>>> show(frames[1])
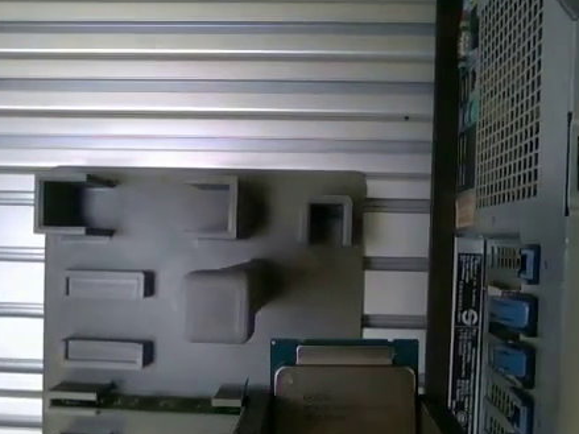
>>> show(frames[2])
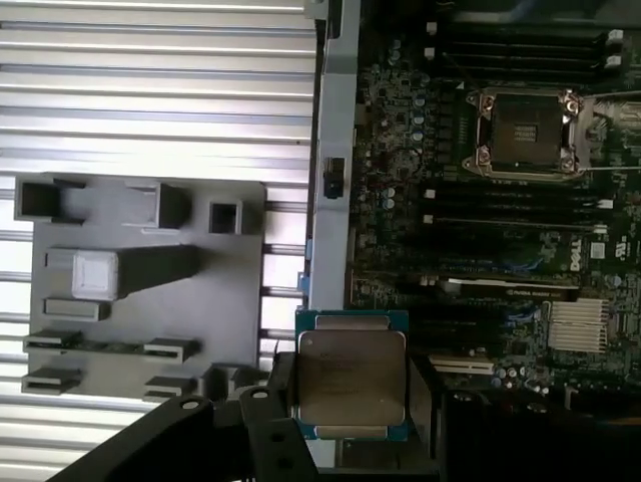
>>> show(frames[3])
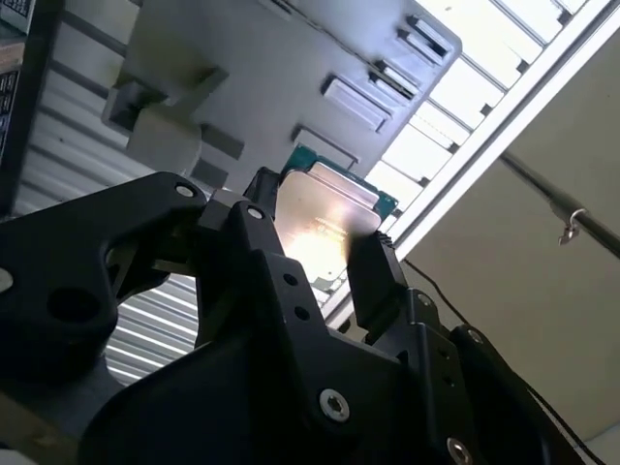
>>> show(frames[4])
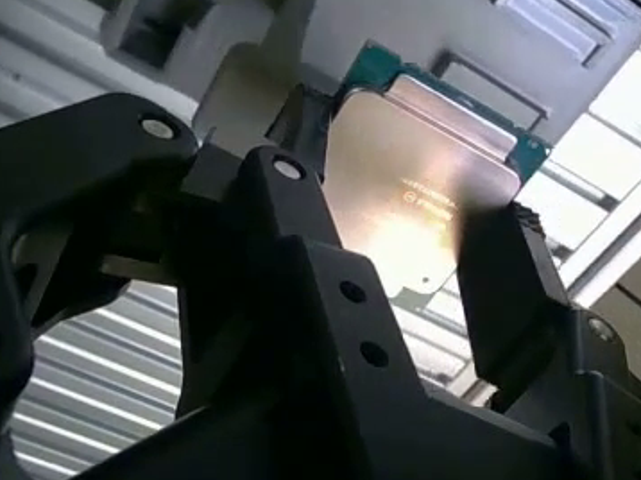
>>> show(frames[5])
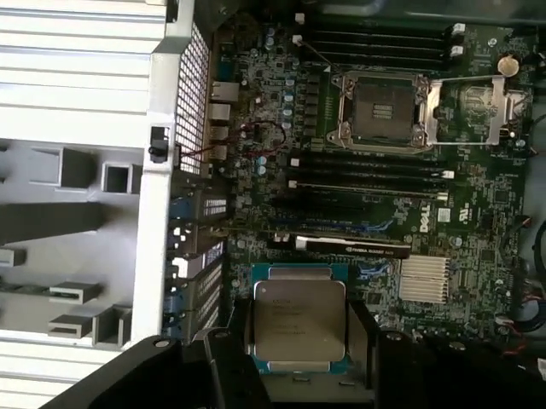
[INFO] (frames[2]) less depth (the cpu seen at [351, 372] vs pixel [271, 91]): The cpu seen at [351, 372]
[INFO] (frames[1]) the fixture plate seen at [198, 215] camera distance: 35.6 cm
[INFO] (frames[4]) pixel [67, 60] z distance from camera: 34.9 cm
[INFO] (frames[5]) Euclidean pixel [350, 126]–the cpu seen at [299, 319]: 22.3 cm
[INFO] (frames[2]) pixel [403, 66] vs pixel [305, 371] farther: Pixel [403, 66]
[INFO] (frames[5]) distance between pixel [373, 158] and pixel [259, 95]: 12.7 cm
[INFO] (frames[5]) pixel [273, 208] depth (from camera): 33.4 cm
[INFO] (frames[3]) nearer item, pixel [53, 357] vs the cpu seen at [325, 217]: Pixel [53, 357]
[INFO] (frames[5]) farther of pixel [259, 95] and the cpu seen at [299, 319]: Pixel [259, 95]
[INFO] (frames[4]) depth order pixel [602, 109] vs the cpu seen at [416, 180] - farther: Pixel [602, 109]
